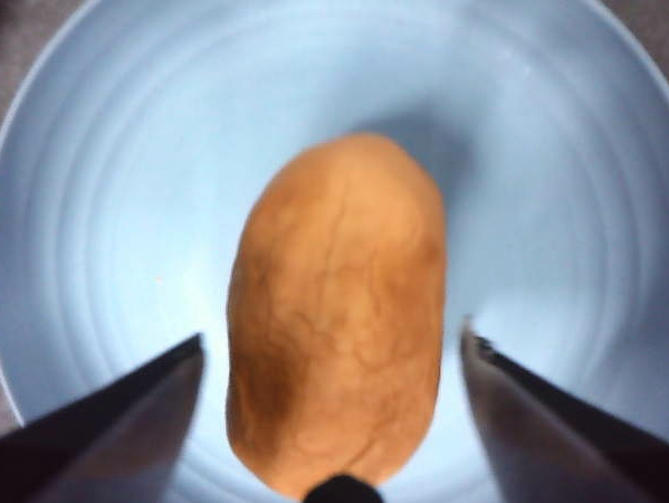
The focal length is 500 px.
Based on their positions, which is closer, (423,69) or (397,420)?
(397,420)

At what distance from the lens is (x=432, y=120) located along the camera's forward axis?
0.14m

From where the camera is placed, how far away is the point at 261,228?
10.9cm

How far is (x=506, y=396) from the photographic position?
0.349 feet

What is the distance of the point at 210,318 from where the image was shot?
16.4 cm

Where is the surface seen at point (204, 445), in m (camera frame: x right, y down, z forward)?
(-0.044, 0.066, 0.172)

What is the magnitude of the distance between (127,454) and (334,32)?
11.6cm

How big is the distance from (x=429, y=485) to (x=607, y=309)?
7.9 cm

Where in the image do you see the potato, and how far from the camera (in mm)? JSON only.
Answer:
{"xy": [337, 363], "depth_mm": 104}

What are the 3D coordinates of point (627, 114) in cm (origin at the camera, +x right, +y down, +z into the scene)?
(7.4, -3.5, 12.8)

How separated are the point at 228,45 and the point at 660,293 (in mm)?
139

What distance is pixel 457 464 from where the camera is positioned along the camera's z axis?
16.4cm

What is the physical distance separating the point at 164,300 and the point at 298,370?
0.08 metres

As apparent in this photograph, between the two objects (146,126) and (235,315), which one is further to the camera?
(146,126)

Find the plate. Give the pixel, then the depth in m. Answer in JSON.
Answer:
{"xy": [104, 206], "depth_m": 0.157}

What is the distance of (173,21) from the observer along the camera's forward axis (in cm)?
13.8

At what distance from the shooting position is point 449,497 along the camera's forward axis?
165mm

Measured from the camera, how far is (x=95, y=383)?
0.17m

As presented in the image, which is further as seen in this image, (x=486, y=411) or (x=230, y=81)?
(x=230, y=81)
